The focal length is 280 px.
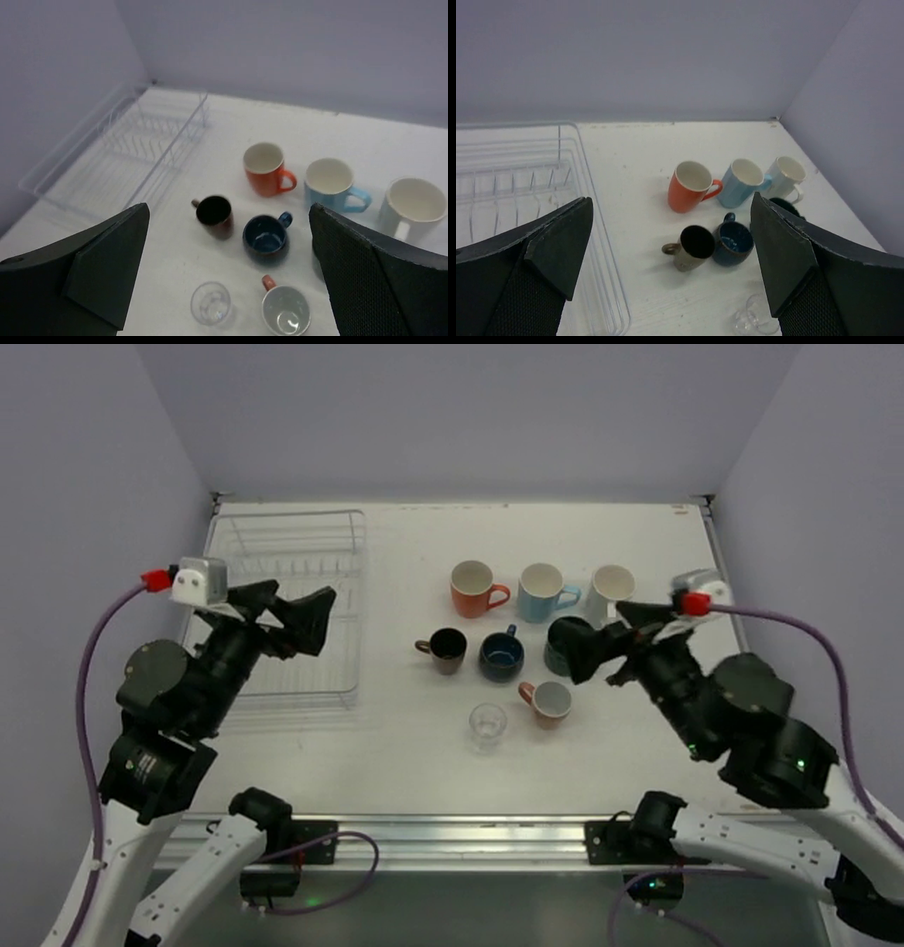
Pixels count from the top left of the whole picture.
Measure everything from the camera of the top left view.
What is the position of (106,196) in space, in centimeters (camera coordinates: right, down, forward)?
(-31.3, 6.1, 69.5)

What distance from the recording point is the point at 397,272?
7.3cm

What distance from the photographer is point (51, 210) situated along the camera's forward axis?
0.700m

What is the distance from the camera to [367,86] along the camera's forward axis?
0.669 m

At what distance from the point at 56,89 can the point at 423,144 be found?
932mm

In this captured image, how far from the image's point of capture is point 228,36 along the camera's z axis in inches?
29.14

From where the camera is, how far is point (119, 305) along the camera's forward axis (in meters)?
0.111

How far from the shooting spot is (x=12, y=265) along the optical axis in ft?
0.234

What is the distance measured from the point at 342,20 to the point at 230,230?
1.652ft

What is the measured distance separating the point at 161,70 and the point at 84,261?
3.222 ft

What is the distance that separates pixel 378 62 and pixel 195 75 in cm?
54.0

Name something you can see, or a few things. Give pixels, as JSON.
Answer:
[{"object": "wire dish rack", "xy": [119, 158]}, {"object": "glass", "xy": [211, 303]}]

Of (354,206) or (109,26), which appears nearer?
(354,206)

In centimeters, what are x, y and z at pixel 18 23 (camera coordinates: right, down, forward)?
(-49.5, -34.7, 63.9)

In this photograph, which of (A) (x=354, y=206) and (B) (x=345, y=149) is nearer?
(A) (x=354, y=206)

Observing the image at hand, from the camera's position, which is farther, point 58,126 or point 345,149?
point 58,126

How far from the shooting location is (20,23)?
641 millimetres

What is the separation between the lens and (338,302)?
11.3cm
